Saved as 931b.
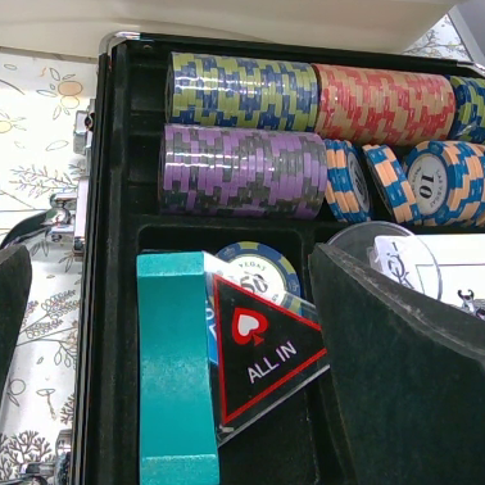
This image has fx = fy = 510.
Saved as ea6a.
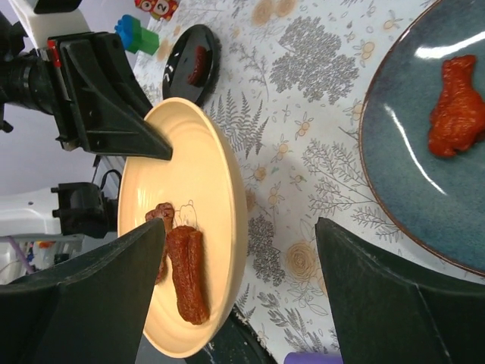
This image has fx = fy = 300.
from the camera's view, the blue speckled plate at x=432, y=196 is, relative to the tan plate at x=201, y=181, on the right.
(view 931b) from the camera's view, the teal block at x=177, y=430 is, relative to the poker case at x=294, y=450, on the left.
